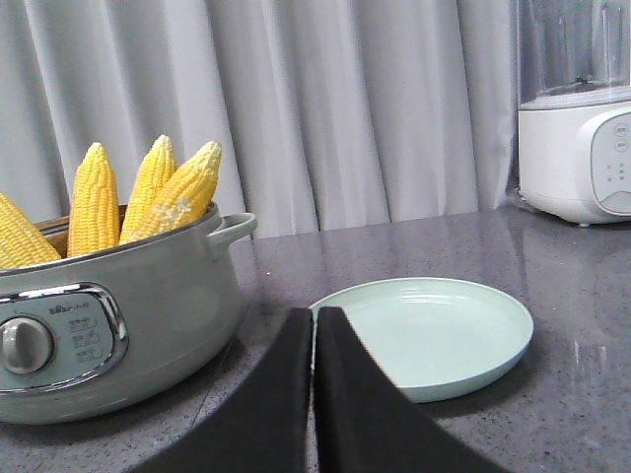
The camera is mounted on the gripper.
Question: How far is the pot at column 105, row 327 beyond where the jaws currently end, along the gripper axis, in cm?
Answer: 20.2 centimeters along the approach axis.

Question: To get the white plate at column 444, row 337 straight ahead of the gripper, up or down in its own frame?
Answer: The gripper should go down.

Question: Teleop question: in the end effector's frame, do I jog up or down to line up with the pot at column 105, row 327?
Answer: Move down.

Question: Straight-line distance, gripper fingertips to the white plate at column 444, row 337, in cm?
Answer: That's about 33.0 centimeters.

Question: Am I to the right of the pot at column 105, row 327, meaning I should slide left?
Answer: Yes.

